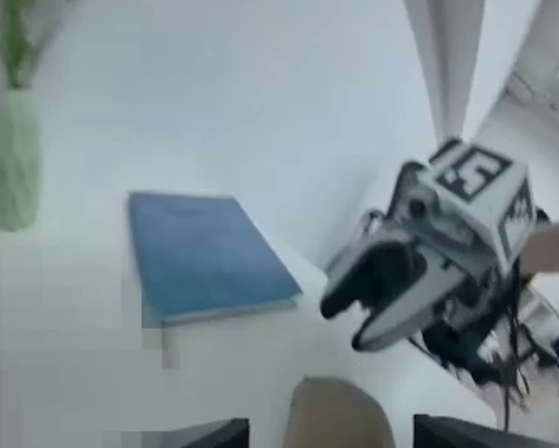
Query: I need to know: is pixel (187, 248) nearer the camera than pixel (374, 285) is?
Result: Nope.
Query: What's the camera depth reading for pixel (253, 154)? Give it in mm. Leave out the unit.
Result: 520
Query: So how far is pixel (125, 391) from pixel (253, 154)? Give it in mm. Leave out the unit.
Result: 459
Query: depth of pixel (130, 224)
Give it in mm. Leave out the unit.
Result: 275
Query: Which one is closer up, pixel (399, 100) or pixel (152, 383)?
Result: pixel (152, 383)
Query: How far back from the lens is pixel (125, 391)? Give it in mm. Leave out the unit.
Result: 128
